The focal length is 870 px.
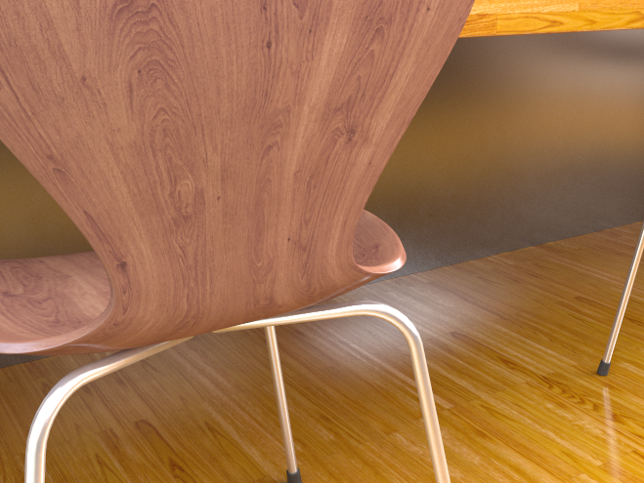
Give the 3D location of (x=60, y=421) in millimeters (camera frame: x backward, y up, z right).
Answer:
(-1283, -260, -376)

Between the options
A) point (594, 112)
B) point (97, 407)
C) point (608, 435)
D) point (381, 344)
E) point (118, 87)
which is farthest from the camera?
point (594, 112)

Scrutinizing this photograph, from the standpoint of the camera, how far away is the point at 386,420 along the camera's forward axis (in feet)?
4.11

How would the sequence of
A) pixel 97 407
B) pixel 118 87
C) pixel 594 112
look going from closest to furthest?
1. pixel 118 87
2. pixel 97 407
3. pixel 594 112

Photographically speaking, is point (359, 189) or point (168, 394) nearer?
point (359, 189)

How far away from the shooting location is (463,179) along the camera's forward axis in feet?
6.12

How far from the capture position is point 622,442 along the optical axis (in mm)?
1168

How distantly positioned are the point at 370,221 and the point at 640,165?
156 centimetres

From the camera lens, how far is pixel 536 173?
197 centimetres

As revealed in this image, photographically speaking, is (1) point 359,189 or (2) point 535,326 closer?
(1) point 359,189

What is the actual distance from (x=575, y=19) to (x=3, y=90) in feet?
2.16

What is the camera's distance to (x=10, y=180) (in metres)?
1.39

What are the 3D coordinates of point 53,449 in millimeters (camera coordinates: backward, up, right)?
(-1208, -283, -363)

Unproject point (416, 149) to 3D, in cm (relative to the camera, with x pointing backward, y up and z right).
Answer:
(-178, 19, 20)

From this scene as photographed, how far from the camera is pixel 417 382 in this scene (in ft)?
2.35

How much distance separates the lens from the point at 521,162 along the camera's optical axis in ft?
6.36

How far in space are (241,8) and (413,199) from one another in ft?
4.29

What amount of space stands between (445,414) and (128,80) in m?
0.88

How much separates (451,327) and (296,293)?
97 centimetres

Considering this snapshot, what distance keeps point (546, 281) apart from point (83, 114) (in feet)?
4.68

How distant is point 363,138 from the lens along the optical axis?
618 millimetres

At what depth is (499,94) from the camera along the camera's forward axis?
1856mm
